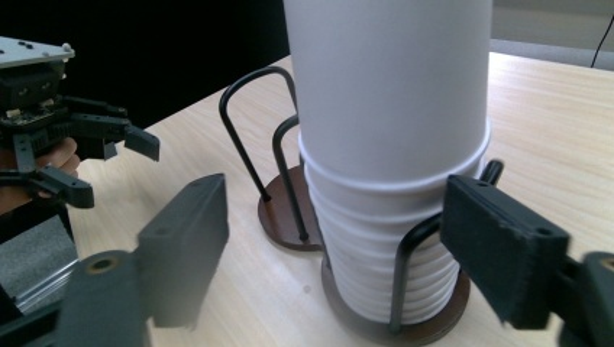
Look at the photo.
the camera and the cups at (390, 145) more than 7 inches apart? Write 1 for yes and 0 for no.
0
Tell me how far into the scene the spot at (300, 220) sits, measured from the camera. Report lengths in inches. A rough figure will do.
About 10 inches from the camera.
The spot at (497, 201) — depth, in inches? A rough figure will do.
Looks like 3 inches.
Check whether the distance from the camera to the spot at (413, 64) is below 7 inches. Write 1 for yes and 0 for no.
1
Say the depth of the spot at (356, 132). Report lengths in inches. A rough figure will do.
It's roughly 4 inches from the lens.
